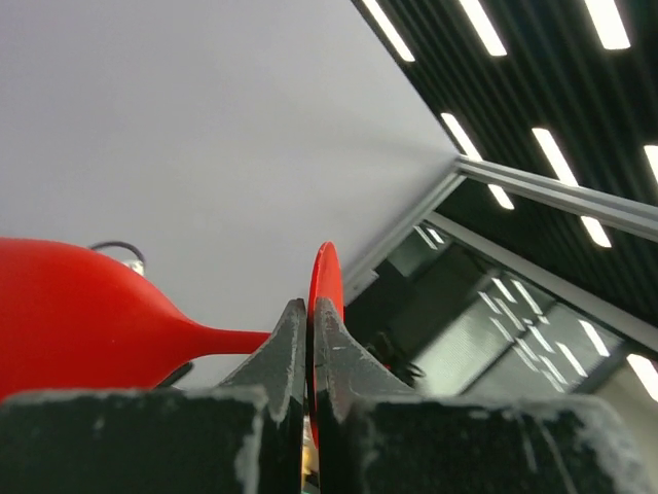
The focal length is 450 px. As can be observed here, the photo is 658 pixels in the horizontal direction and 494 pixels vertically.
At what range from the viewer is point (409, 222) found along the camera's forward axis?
3.022 ft

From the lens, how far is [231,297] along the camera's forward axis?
2.854 feet

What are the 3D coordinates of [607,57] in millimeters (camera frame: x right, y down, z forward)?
(1182, -808, 1901)

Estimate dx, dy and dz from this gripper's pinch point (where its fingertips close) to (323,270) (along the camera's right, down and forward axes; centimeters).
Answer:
(0.3, -1.1, 0.0)

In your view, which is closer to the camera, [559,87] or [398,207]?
[398,207]

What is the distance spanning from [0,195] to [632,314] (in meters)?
4.134

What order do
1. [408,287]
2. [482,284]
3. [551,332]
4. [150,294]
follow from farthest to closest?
1. [482,284]
2. [551,332]
3. [408,287]
4. [150,294]

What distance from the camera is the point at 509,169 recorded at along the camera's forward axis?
779 millimetres

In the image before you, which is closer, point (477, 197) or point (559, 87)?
point (559, 87)

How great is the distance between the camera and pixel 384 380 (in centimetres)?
8.0

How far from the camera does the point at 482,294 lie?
15.640 ft

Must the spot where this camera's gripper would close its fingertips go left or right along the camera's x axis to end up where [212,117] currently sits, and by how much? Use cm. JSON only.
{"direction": "left", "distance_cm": 19.2}

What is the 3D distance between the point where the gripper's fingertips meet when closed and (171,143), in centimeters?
67.1

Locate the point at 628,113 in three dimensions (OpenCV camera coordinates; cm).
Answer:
(136.7, -60.8, 204.2)

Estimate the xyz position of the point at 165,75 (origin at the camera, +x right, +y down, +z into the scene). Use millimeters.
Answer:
(-262, -273, 700)

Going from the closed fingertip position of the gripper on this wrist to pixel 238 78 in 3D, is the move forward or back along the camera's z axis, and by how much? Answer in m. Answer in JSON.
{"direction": "forward", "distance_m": 0.586}

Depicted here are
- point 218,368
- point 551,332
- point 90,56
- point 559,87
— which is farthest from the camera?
point 551,332

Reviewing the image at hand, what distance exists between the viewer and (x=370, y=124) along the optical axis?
836mm

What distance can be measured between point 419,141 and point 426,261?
190.70 inches

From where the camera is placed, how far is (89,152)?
703 millimetres

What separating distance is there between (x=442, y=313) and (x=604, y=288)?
5.639 feet

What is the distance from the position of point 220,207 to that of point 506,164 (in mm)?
3002

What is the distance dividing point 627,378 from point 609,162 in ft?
6.789

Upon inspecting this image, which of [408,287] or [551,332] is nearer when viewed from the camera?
[408,287]

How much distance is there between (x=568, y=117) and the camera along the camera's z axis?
2399mm

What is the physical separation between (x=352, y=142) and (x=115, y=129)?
40.9 cm

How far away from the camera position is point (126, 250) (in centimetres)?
77.4
